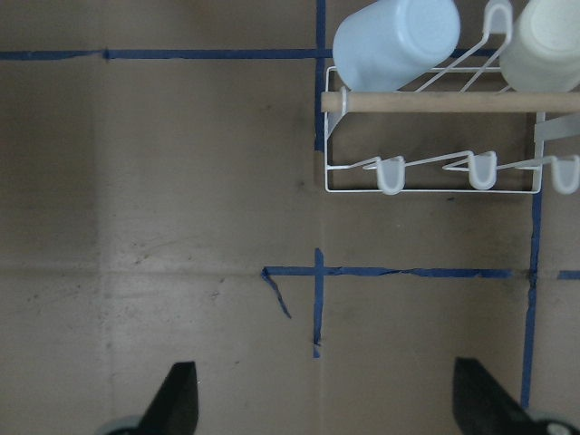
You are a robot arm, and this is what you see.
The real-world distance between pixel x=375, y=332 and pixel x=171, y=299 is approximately 24 cm.
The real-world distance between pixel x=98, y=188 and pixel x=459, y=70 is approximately 42 cm.
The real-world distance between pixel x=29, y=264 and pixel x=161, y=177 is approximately 19 cm.
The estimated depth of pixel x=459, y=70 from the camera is 44 cm.
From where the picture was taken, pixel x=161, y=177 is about 47 cm away.
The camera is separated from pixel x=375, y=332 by 48 cm.
